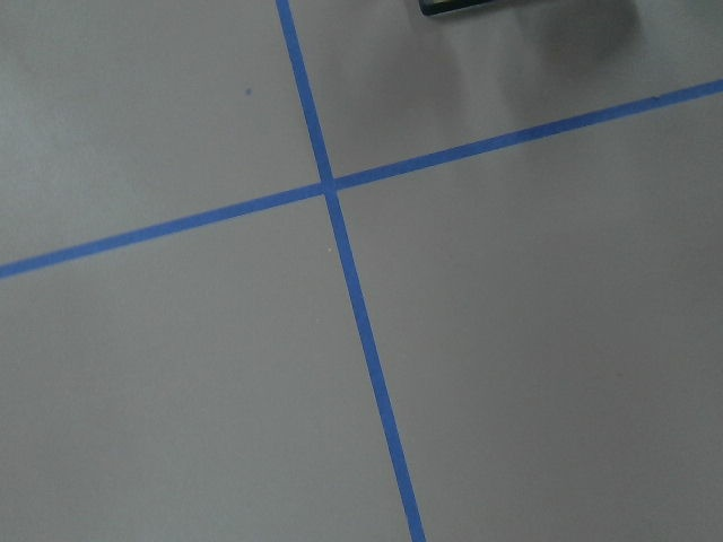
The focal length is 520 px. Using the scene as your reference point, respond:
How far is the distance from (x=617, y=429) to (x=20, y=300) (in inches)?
18.67

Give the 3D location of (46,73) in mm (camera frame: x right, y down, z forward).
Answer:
(-259, -164, 430)

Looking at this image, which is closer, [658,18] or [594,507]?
[594,507]

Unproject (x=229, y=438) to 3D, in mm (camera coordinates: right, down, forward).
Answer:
(-101, 127, 403)

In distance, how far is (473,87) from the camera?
0.42 m

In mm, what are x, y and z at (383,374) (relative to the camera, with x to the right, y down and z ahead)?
(17, 78, 404)

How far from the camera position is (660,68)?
16.48 inches

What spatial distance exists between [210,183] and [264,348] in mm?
138

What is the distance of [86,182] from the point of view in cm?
42.1

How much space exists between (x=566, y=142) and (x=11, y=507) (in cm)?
51.8

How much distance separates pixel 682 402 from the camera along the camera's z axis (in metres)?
0.40

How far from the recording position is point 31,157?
0.42 m

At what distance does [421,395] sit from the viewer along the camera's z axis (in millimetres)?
402

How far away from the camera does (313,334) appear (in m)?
0.41

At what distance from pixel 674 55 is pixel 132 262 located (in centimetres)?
46.4

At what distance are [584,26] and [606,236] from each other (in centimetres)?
17.2

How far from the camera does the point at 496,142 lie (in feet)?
1.37

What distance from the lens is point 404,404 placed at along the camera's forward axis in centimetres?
40.2

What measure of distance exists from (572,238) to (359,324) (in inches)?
7.04

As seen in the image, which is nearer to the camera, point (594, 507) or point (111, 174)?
point (594, 507)
